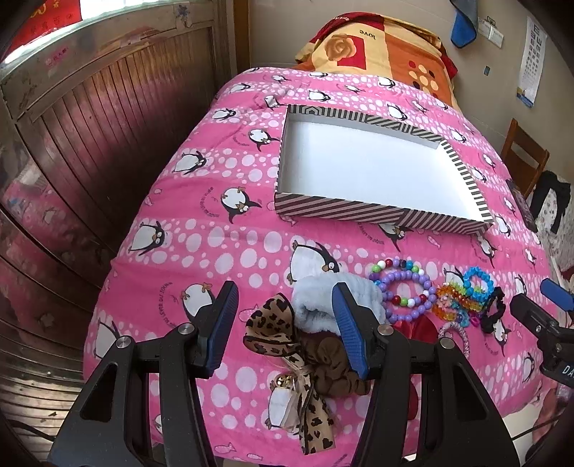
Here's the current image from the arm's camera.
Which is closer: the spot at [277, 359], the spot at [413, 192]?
spot at [277, 359]

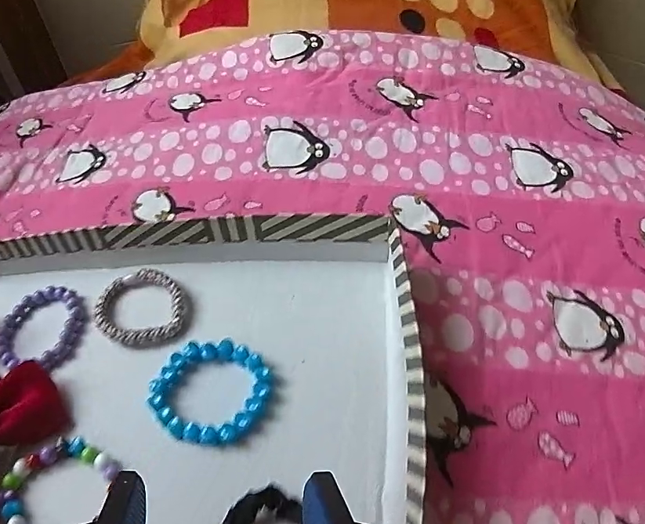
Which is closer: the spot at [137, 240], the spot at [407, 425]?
spot at [407, 425]

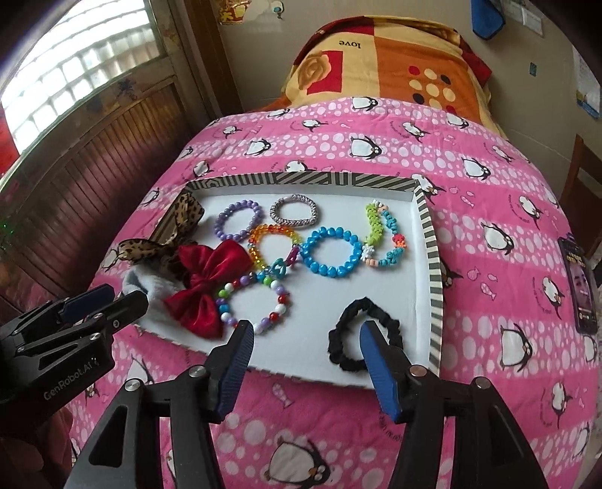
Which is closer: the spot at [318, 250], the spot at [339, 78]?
spot at [318, 250]

